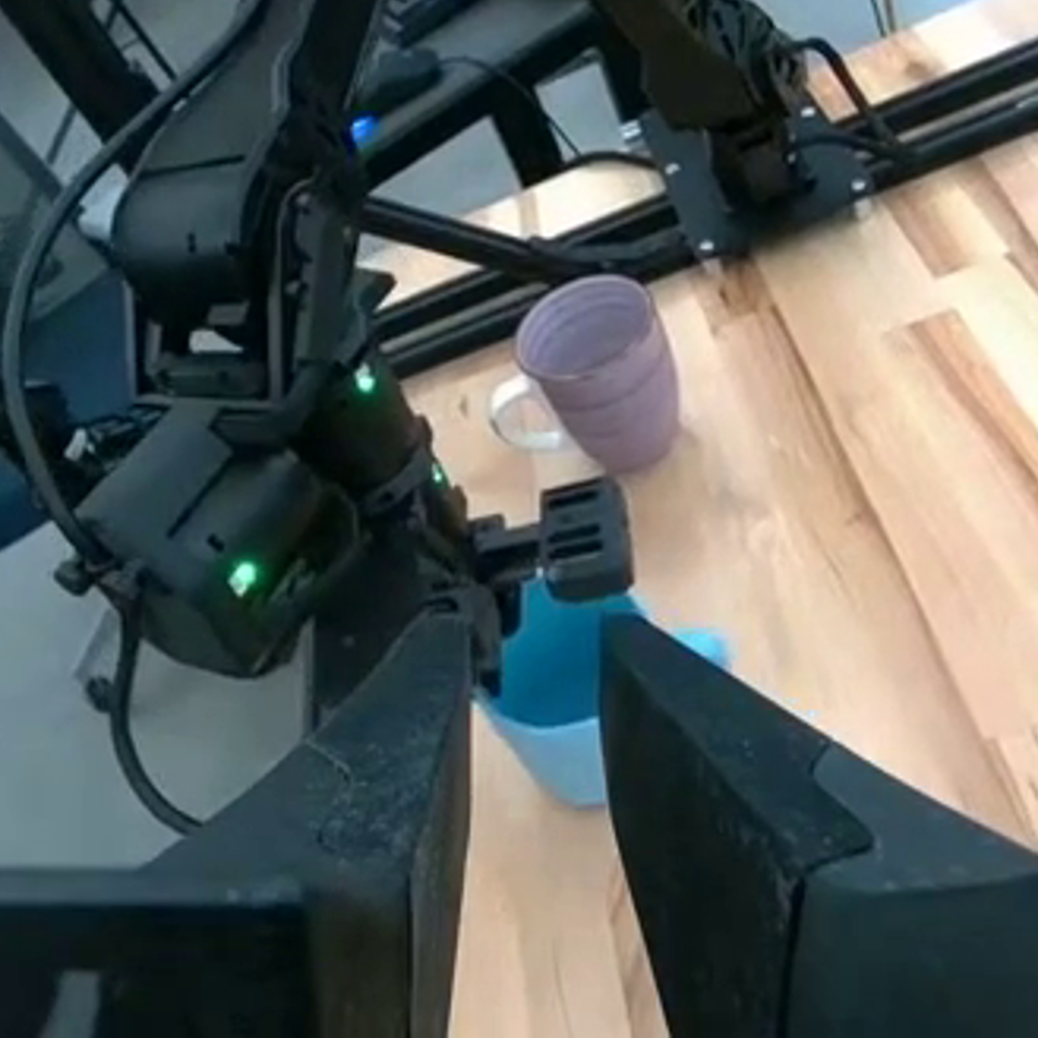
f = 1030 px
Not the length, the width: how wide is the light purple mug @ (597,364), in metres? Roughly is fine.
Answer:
Probably around 0.10 metres.
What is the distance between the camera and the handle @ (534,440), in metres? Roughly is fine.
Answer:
Somewhere near 0.64 metres.
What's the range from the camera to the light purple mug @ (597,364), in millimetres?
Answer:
It's 616 millimetres away.
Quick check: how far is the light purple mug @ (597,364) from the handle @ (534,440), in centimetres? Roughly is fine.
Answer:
It comes to 6 centimetres.
